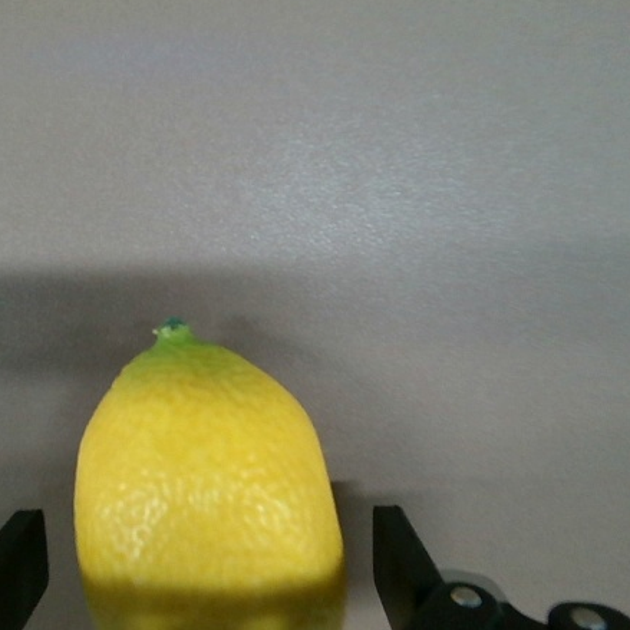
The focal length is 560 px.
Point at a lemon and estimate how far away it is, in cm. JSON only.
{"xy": [210, 540], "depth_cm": 10.7}
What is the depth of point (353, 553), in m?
0.167
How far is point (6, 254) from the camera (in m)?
0.154
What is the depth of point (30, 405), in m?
0.159
